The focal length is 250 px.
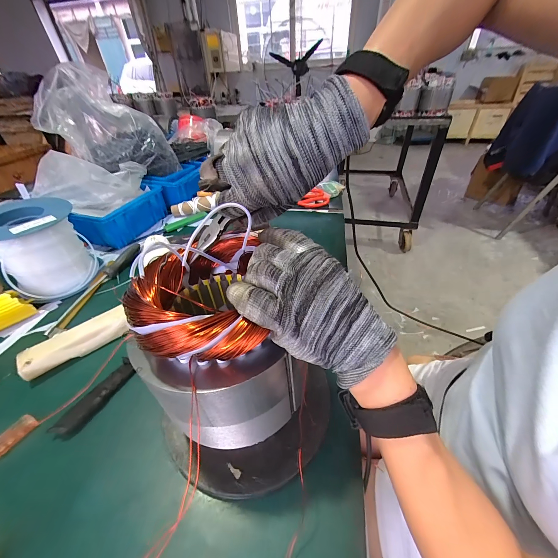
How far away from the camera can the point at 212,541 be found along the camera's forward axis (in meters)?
0.220

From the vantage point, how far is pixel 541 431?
0.175 meters

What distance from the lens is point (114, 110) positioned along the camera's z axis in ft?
2.009

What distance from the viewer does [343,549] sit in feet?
0.710

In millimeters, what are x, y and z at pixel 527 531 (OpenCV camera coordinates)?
(235, 239, 240)

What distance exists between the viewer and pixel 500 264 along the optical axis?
5.283ft

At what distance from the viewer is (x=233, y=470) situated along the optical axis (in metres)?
0.254

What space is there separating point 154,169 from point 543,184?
216.7cm

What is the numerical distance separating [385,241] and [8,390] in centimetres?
192.8

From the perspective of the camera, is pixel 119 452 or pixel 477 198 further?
pixel 477 198

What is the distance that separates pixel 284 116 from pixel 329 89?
0.041 m

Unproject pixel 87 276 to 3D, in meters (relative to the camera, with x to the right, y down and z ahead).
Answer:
(-0.397, -0.004, 0.527)

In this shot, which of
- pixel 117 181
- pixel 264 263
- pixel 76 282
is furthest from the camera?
pixel 117 181

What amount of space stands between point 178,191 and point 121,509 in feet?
2.187

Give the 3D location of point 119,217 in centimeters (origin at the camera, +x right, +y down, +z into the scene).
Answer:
(-35.4, -13.6, 56.3)

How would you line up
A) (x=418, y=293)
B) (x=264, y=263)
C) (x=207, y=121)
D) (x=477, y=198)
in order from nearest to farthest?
(x=264, y=263) < (x=207, y=121) < (x=418, y=293) < (x=477, y=198)

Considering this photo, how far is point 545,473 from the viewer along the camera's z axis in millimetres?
170

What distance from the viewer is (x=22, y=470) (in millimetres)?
267

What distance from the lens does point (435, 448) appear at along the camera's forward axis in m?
0.187

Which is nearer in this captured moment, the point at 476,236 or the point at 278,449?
the point at 278,449

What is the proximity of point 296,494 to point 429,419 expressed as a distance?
152 millimetres

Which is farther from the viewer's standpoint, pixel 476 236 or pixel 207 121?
pixel 476 236

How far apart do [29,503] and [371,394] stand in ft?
1.143
